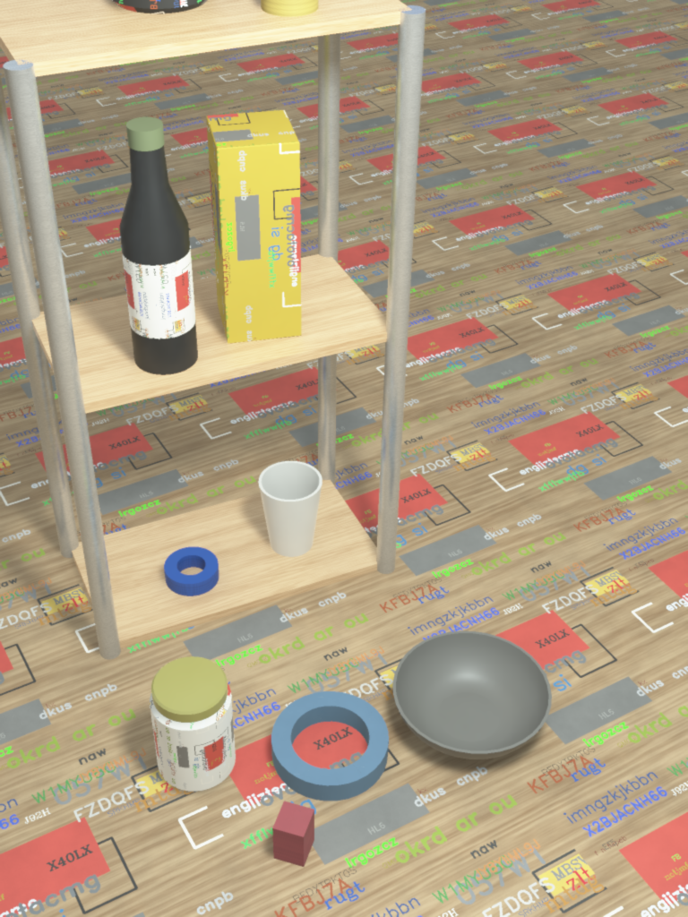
more remote of the bowl at 471,694 and the bottle at 157,259 ... the bowl
more distant of the cup at 290,515 / pixel 598,78 ... pixel 598,78
closest between pixel 168,561 and pixel 81,423 ... pixel 81,423
depth diff pixel 557,495 - pixel 176,788 ... 1.1 ft
the bowl at 471,694 distance from the bottle at 157,259 ... 1.8 ft
pixel 67,506/pixel 589,41 closer to camera ... pixel 67,506
range pixel 176,788 to the cup at 290,515 ... 1.1 ft
